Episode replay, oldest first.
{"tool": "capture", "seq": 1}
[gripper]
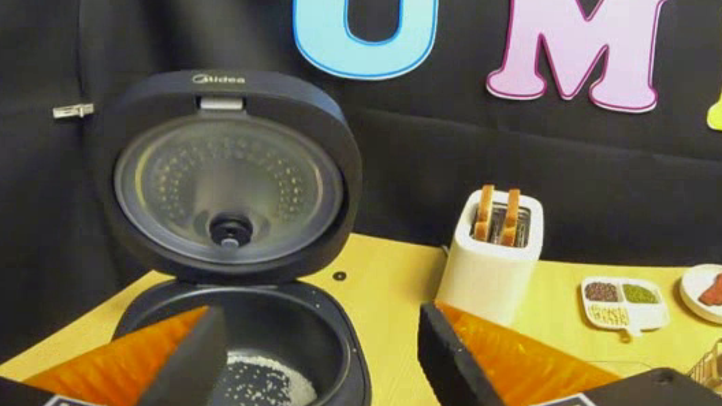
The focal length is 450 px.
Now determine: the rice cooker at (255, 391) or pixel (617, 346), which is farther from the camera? pixel (617, 346)
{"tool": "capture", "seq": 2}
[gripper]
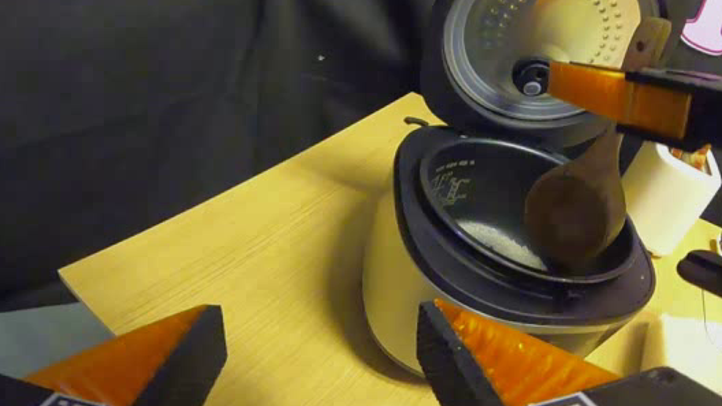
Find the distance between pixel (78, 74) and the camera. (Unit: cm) around 60.2 cm
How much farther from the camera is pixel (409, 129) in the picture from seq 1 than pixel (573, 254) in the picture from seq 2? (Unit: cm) 48.4 cm
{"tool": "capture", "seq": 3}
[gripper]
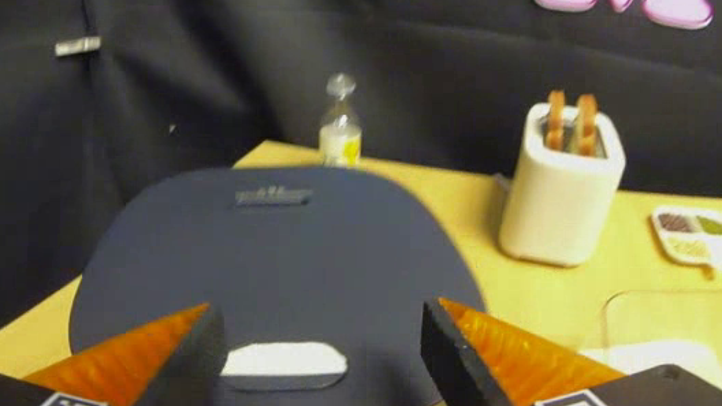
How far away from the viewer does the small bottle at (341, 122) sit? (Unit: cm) around 63.6 cm
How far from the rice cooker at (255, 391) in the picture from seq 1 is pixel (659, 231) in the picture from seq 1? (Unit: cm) around 84.9 cm
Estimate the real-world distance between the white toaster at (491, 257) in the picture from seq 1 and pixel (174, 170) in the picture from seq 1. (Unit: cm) around 41.0 cm
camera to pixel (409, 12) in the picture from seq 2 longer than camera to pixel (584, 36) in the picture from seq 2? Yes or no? yes
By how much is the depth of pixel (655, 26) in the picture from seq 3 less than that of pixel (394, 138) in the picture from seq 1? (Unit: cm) 27.1 cm
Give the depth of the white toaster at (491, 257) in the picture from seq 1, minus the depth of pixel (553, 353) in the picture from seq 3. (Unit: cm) 45.1 cm
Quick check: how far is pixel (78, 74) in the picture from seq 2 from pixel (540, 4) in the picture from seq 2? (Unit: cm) around 70.7 cm
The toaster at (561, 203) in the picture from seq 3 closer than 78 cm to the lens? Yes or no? yes
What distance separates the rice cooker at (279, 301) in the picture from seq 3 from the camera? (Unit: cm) around 21.5 cm
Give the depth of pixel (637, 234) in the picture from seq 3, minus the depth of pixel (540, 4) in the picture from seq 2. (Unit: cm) 26.0 cm
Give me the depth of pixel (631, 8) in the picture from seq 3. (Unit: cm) around 57.4 cm
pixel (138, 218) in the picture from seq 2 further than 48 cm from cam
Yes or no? yes
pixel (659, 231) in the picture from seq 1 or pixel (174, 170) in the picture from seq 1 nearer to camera pixel (174, 170) in the picture from seq 1
